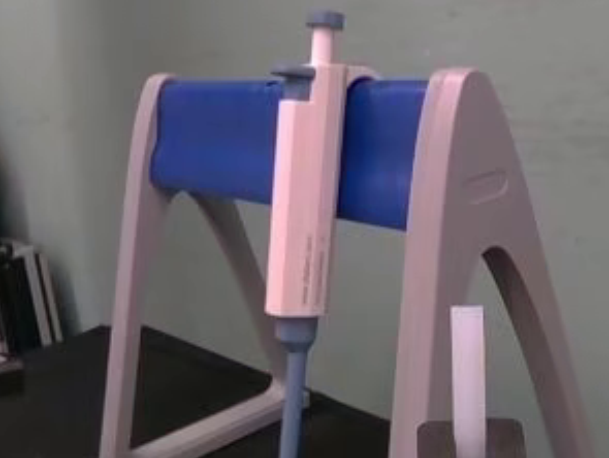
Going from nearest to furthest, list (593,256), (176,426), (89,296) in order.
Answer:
(176,426) < (593,256) < (89,296)

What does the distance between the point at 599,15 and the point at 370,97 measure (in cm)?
39.8

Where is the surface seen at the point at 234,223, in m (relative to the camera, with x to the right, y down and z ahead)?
(-0.050, -0.005, 0.614)

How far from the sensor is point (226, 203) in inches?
23.72

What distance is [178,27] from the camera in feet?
3.95

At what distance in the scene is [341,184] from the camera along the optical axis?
39.9 centimetres

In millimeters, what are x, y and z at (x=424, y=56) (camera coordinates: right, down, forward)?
(128, -185, 853)

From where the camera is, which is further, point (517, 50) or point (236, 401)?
point (517, 50)

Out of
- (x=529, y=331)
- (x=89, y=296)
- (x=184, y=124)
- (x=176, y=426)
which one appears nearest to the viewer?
(x=529, y=331)

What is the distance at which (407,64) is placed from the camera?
0.88 meters

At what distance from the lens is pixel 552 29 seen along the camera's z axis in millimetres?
723

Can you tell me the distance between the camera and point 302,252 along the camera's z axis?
389mm

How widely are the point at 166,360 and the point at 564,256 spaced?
396mm

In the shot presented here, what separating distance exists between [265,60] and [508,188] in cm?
75.1

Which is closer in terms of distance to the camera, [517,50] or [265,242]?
[517,50]

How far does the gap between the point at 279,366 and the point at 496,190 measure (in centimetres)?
35.5

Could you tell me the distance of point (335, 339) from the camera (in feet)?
3.54

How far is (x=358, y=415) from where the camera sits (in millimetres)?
636

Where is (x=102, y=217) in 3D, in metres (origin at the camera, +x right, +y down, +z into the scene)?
(-0.364, -0.024, 1.558)

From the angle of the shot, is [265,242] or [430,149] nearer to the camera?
[430,149]

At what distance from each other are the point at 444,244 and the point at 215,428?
0.34 meters

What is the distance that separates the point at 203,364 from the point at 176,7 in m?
0.61

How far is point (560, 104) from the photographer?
2.425 feet
